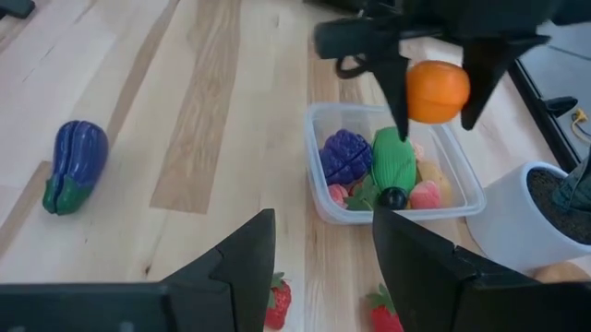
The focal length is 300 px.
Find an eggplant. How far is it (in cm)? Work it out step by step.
Position in the image: (76, 164)
Edge pixels: (67, 214), (87, 122)
Apparent size = sqrt((87 - 67)**2 + (214 - 122)**2) = 94 px
True size ~ 7.0 cm
Depth = focal length * true size / apparent size = 300 * 7.0 / 94 = 22.3 cm
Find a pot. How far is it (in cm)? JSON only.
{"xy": [531, 213], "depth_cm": 26.7}
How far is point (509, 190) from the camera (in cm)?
29.1
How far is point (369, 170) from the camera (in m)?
0.293
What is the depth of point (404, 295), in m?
0.082
